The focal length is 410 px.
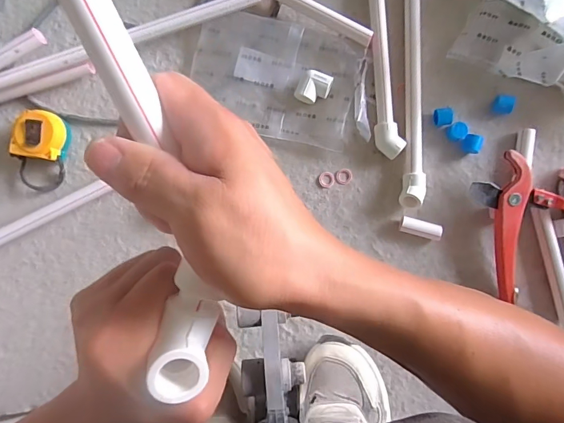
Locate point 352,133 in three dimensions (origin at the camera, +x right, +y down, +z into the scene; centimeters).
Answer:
(9.8, -10.7, 55.1)

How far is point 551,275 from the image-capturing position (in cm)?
52.1

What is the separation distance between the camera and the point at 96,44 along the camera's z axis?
0.179 m

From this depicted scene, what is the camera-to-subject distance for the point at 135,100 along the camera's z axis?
0.612ft

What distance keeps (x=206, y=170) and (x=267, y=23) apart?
439mm

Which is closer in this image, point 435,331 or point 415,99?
point 435,331

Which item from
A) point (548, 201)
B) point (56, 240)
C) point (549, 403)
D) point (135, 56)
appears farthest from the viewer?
point (56, 240)

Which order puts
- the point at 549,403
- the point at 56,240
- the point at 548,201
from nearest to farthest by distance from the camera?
the point at 549,403, the point at 548,201, the point at 56,240

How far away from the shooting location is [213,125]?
0.179 metres

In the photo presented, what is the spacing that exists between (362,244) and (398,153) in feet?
0.429

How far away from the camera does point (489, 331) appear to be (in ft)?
0.716

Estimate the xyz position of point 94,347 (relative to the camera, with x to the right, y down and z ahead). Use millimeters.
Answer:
(-89, 65, 200)

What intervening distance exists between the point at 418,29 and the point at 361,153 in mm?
179

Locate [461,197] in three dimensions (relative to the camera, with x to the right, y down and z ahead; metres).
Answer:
(0.243, -0.019, 0.538)

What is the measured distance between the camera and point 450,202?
1.770 feet

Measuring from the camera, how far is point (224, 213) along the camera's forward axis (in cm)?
16.7

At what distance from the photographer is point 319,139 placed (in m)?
0.548

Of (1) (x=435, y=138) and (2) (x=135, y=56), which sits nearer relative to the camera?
(2) (x=135, y=56)

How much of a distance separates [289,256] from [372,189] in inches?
15.32

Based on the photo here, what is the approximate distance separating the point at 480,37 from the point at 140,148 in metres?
0.497

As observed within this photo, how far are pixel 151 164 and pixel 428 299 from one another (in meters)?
0.155

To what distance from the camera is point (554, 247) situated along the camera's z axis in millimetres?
515
